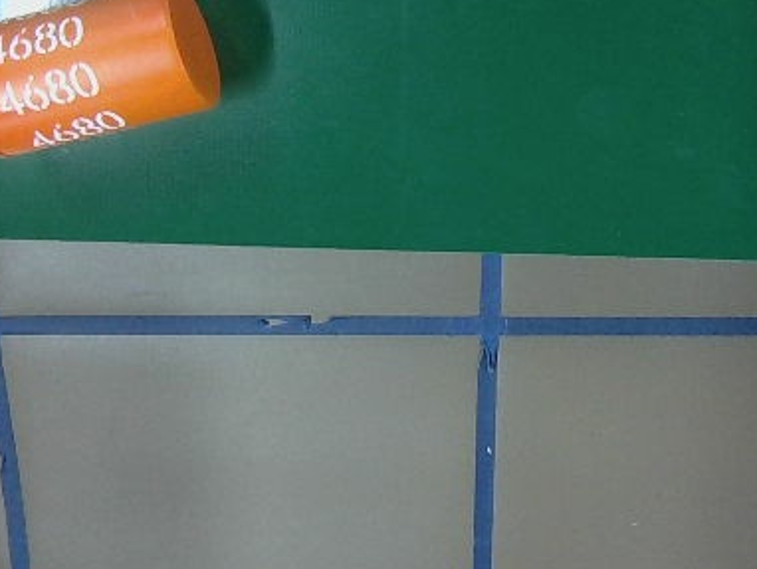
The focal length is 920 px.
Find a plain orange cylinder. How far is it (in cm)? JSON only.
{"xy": [96, 68], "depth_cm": 31.2}
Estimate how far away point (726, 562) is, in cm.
49.7
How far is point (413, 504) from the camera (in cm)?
48.3
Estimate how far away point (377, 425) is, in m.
0.469
